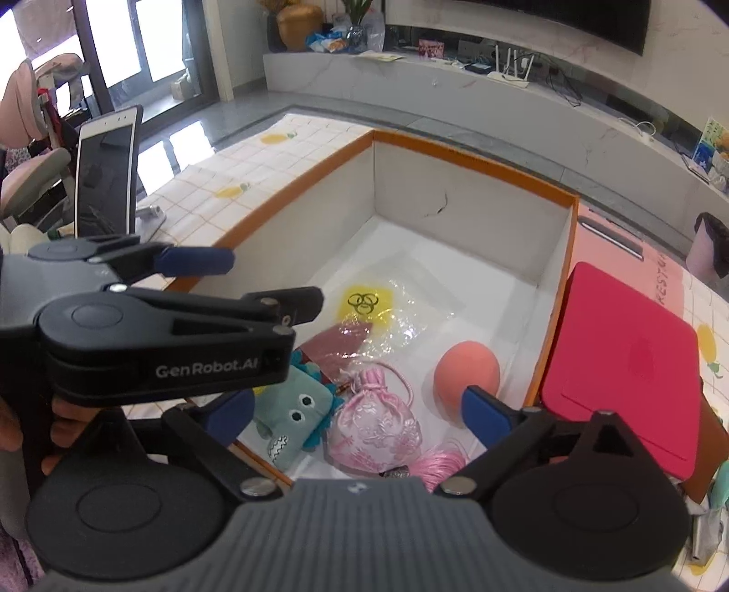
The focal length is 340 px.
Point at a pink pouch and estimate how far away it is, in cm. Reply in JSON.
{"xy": [376, 434], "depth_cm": 21.2}
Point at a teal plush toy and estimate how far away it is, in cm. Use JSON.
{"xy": [292, 414], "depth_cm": 21.9}
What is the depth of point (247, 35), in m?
1.749
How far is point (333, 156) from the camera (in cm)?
27.5
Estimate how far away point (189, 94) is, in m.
1.931
